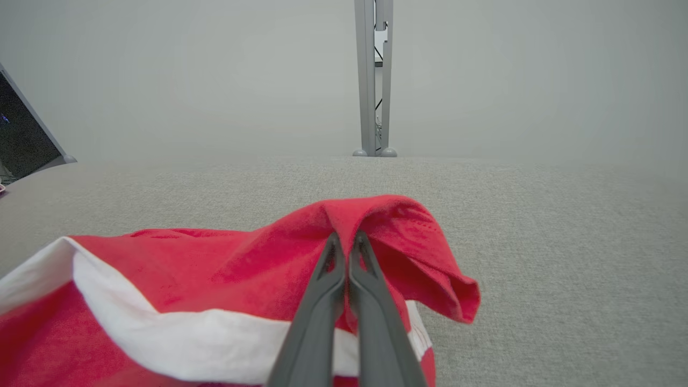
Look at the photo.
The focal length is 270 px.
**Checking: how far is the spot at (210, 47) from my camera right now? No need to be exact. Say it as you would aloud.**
Fifty-seven centimetres

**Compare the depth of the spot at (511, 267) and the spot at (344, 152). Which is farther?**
The spot at (344, 152)

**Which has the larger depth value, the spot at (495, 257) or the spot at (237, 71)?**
The spot at (237, 71)

